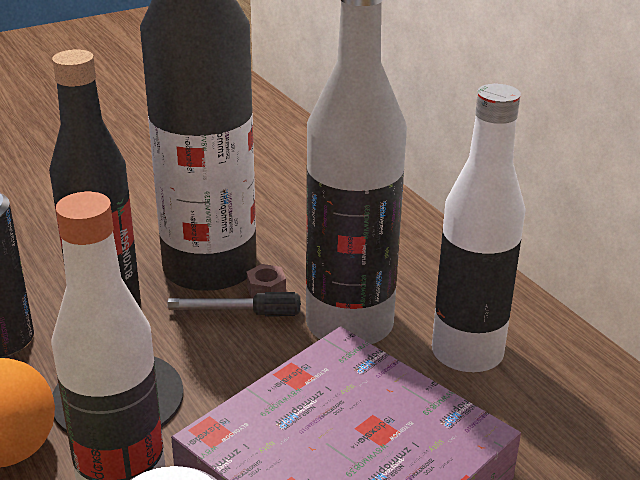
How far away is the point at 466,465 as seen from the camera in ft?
2.06

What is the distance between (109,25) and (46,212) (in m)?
0.53

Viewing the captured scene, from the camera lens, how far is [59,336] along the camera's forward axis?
1.876 ft

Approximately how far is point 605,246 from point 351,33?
0.47 m

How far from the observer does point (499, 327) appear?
0.76 metres

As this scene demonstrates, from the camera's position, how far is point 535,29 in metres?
1.03

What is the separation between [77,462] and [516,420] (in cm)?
32.4

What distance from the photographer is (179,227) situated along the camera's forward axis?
834 mm

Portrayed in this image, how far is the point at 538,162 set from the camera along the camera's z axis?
1.08m

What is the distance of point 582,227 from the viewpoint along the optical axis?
3.433 ft

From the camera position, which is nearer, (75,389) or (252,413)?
(75,389)

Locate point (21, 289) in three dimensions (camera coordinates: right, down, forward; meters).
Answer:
(-0.238, 0.039, 0.768)

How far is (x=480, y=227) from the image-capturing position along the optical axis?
0.70 meters

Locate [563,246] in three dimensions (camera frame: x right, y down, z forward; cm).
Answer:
(27.4, 0.7, 108.2)

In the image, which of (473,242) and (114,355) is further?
(473,242)

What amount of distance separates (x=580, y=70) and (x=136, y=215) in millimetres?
476

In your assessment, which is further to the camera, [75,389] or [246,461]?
[246,461]
